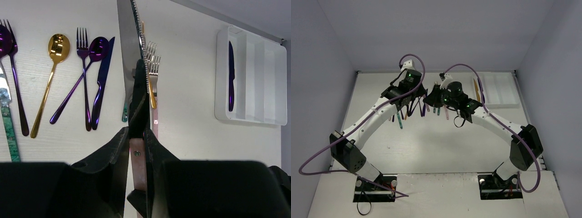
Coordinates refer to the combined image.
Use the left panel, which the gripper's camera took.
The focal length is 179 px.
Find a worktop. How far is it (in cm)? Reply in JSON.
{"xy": [191, 150], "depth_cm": 46.3}
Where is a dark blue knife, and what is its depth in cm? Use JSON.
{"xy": [230, 77], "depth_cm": 52.2}
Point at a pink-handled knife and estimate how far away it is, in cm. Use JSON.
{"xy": [128, 41], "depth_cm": 12.9}
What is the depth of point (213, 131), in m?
0.493
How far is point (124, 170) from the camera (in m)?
0.111
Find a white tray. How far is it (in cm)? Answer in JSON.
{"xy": [266, 81], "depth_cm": 58.5}
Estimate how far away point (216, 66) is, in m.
0.514
